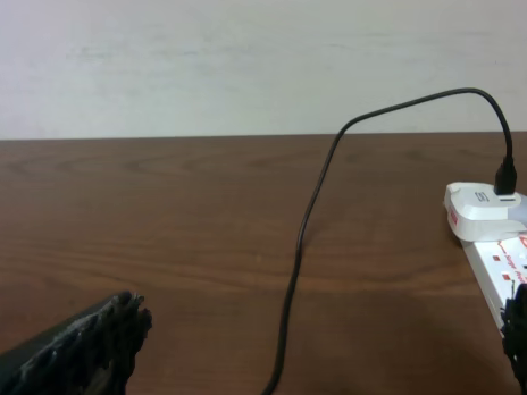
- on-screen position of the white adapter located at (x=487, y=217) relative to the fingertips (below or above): Above.
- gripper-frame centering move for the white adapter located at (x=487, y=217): Right: 14.8 centimetres / down: 8.5 centimetres.
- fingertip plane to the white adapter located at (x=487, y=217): 21.2 centimetres.
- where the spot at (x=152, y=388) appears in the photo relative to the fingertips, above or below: Below.
